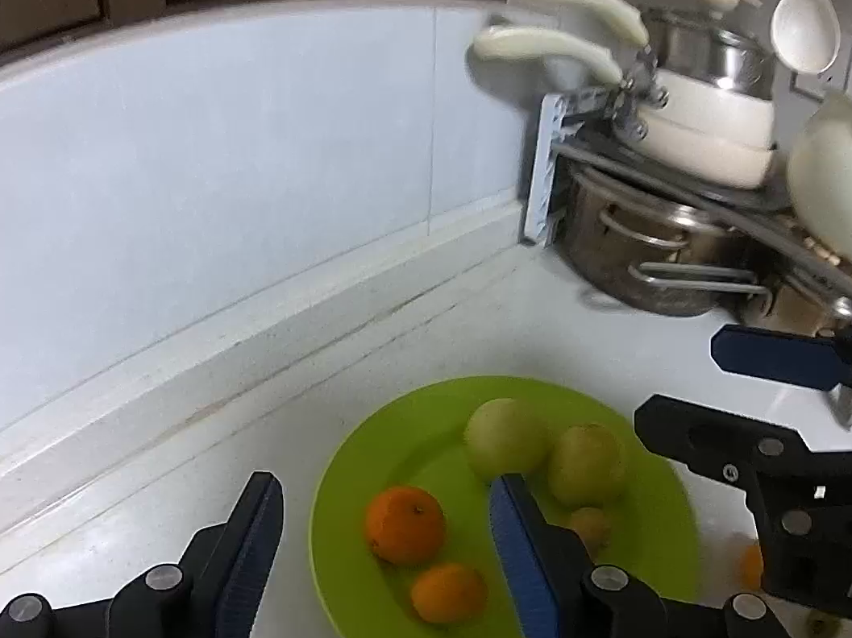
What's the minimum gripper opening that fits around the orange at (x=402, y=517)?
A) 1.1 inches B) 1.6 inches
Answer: B)
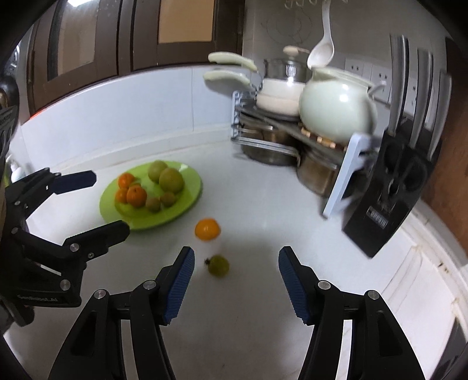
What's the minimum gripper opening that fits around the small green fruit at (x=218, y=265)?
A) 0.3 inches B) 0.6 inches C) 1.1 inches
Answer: C)
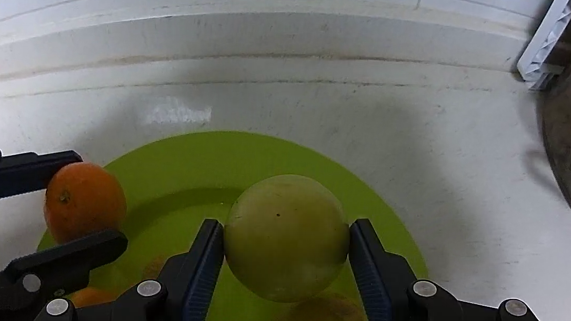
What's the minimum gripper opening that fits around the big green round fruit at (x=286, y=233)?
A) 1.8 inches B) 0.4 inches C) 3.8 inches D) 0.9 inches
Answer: A)
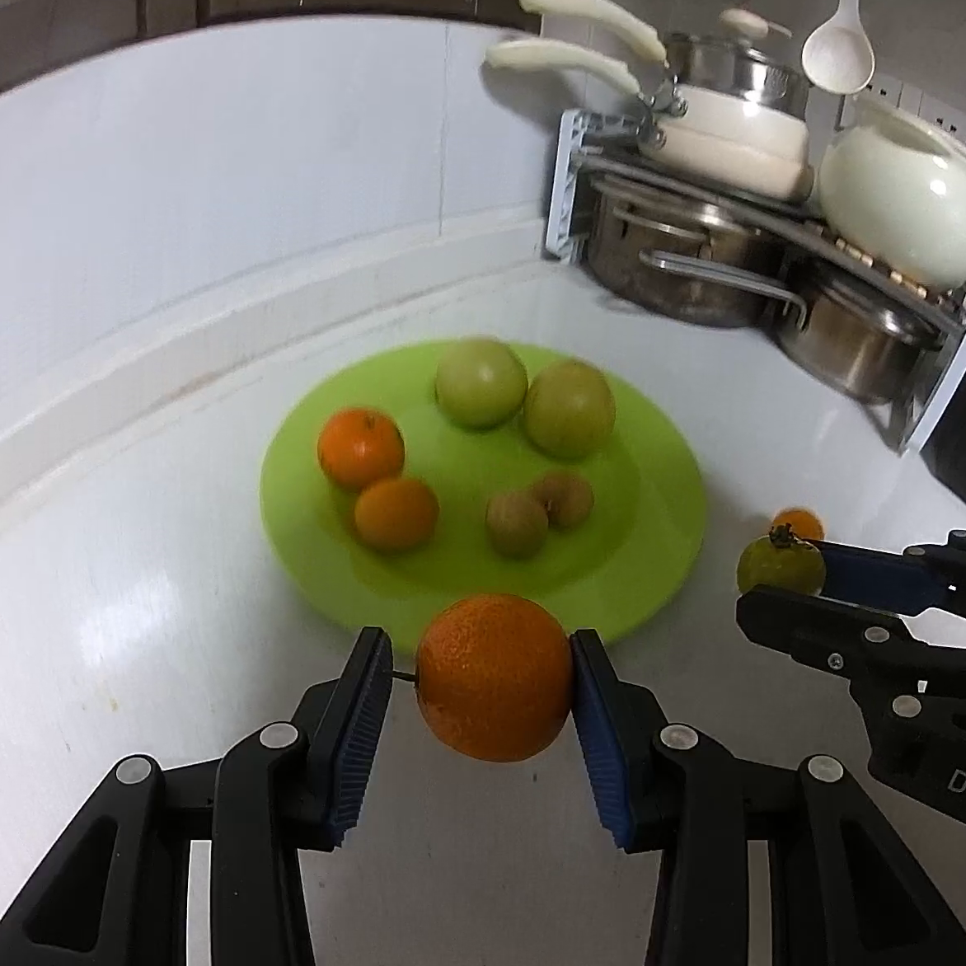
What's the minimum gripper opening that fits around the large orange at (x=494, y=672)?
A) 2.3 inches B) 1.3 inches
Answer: B)
